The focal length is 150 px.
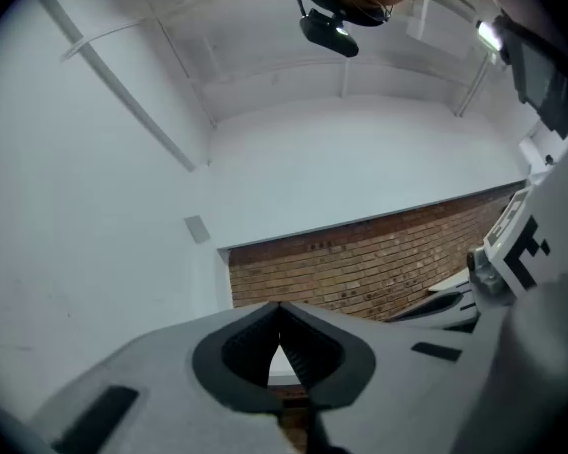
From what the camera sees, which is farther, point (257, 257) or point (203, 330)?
point (257, 257)

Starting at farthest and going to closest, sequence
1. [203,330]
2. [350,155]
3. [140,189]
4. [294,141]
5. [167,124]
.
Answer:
[294,141], [350,155], [167,124], [140,189], [203,330]

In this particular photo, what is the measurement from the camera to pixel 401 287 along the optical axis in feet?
3.216

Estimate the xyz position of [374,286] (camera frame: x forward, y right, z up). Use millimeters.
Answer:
(1022, 699, -457)

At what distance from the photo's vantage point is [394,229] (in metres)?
1.131

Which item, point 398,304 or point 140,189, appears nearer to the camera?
point 140,189

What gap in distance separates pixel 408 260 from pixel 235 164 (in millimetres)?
1773

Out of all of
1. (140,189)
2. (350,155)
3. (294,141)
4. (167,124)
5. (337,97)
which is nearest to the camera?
(140,189)

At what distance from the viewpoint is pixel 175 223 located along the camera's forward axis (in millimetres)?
918

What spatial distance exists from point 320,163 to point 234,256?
1103 millimetres

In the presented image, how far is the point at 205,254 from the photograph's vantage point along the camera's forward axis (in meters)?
1.071

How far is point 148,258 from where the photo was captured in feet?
2.112

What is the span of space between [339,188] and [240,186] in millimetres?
835

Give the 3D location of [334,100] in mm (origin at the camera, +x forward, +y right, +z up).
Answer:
(1517, 647, 1589)

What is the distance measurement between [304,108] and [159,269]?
209.5 centimetres

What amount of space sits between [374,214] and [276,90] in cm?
176.3

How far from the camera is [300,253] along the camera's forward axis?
118.7 cm

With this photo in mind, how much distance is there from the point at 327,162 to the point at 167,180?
4.226 feet

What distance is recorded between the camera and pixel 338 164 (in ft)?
3.976

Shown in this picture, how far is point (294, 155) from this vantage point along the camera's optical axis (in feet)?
4.264

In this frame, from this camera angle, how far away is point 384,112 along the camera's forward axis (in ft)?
4.514

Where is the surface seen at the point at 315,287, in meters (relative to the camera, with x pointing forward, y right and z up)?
(1.086, 0.241, -0.460)

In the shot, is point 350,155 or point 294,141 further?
point 294,141
